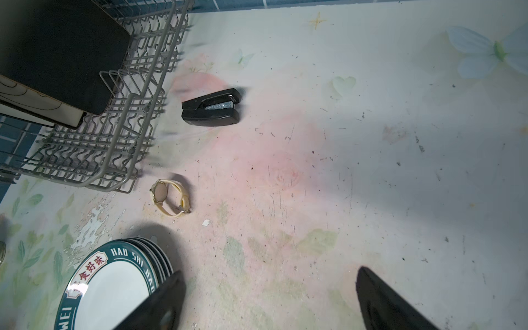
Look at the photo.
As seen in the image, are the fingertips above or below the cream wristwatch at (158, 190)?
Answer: The fingertips appear below the cream wristwatch at (158, 190) in the image.
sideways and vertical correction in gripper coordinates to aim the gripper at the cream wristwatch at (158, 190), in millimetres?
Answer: Go 180 mm to the left and 76 mm down.
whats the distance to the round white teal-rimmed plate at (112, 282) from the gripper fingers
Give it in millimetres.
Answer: Approximately 333 mm.
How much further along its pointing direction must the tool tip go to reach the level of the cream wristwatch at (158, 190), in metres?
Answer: Around 0.195 m to go.
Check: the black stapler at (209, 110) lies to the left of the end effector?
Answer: yes
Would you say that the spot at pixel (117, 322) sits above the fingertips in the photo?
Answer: No.
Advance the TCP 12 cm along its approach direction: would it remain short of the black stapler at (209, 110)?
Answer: yes
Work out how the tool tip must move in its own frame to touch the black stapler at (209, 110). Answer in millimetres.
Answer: The TCP reaches the black stapler at (209, 110) after a tool-frame translation of 97 mm to the left, 33 mm up and 257 mm forward.
